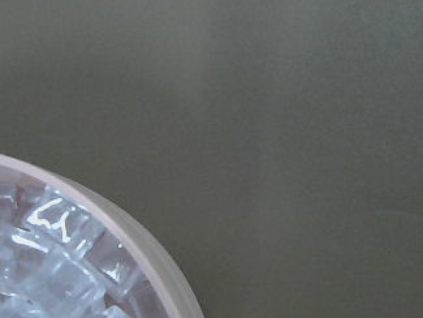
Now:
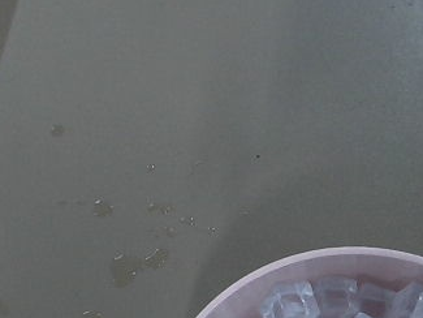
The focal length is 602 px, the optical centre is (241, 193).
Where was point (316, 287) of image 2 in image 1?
out of view
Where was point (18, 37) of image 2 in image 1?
out of view
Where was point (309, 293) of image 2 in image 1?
out of view
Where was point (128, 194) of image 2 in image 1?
out of view
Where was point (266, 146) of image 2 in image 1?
out of view
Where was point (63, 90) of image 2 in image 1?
out of view
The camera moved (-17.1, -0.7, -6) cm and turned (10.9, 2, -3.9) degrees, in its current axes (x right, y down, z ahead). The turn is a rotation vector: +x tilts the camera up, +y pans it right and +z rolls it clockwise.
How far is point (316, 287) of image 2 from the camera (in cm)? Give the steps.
Match in image 1: out of view, so can't triangulate
Estimated depth ≈ 31.3 cm
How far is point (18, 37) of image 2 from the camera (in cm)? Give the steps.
Match in image 1: out of view, so can't triangulate
Estimated depth ≈ 44.9 cm
